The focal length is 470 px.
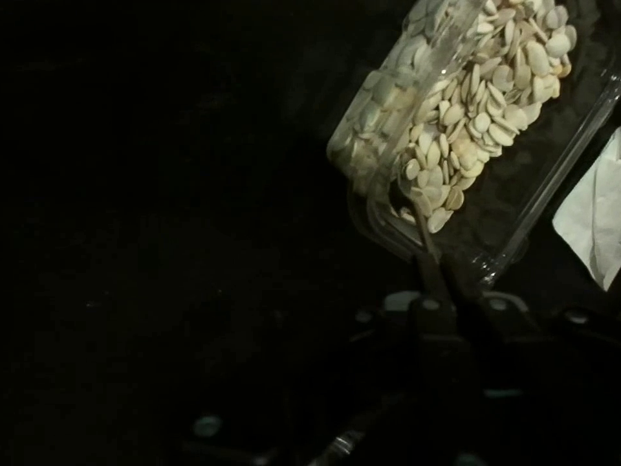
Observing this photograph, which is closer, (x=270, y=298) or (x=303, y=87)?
(x=303, y=87)

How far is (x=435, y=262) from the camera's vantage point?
0.511 ft

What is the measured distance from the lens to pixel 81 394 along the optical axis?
0.262 metres

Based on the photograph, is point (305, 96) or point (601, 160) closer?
point (305, 96)

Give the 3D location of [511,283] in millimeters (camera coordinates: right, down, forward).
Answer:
(182, 45, 417)

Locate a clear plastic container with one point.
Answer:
(544, 195)

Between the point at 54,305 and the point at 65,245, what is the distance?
0.031 metres

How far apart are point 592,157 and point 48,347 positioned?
423 millimetres

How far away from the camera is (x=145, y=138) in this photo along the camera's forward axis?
225 mm

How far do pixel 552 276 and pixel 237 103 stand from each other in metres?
0.357

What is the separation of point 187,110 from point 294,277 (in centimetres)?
12.0

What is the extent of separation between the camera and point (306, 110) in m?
0.256

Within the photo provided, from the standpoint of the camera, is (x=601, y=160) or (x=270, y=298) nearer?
(x=270, y=298)

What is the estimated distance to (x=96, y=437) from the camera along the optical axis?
0.277 m

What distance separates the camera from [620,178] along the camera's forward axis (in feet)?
1.376

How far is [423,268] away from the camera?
15.1 centimetres

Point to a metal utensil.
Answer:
(422,225)

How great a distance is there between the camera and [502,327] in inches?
4.43

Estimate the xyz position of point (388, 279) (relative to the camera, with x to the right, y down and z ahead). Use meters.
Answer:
(0.056, 0.033, 0.338)
